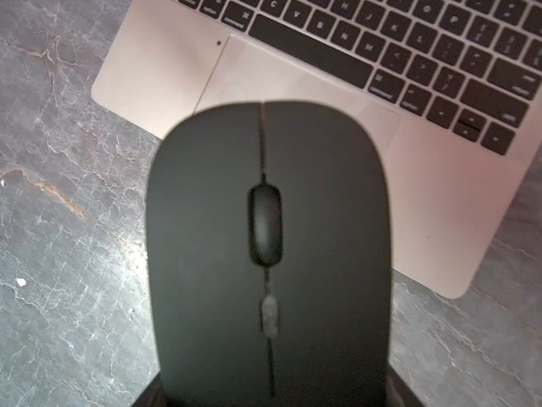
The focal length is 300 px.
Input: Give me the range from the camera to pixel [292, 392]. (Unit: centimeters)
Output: around 7.0 cm
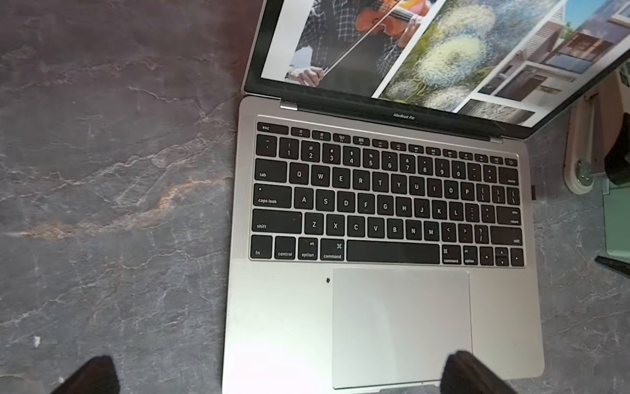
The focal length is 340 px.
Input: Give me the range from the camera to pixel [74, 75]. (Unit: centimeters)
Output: around 22.7 cm
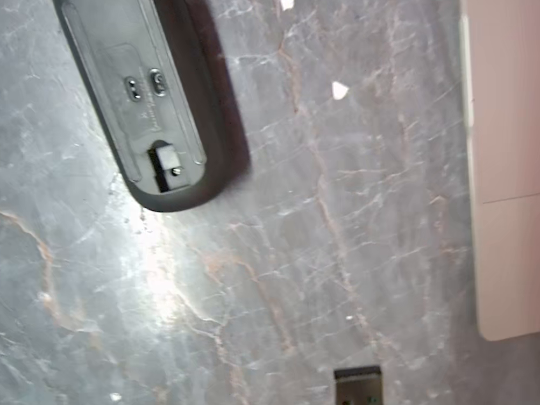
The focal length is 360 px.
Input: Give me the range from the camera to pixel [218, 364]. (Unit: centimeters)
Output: around 23.1 cm
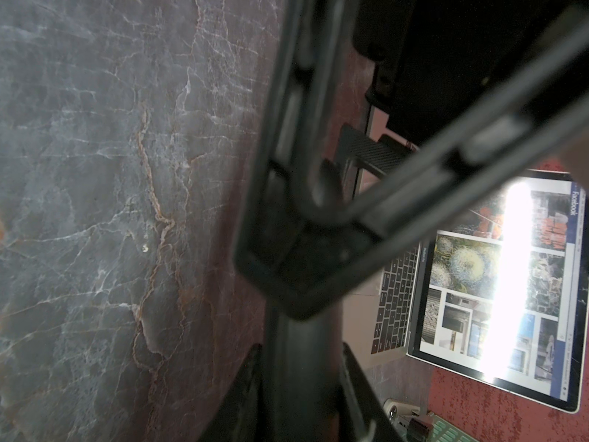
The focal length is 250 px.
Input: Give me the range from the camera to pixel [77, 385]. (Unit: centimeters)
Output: around 12.8 cm
